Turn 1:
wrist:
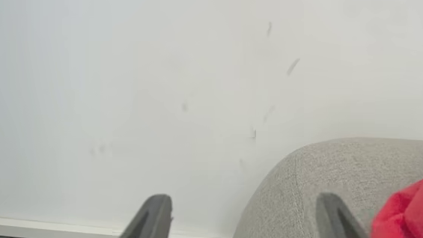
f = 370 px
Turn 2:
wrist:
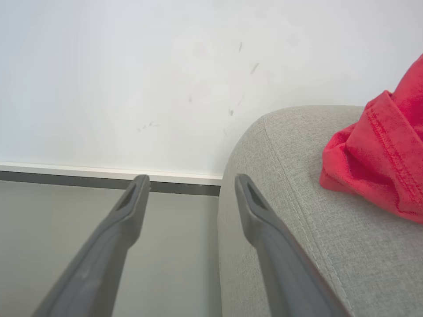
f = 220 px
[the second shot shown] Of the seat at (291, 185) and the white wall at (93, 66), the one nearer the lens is the seat.
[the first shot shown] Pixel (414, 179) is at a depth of 9.2 in.
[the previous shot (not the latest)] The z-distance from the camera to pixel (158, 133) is 18.8 in.
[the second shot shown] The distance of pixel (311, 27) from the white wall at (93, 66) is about 15.8 in.
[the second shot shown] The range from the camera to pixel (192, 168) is 21.5 in.
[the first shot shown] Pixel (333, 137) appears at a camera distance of 18.0 in.
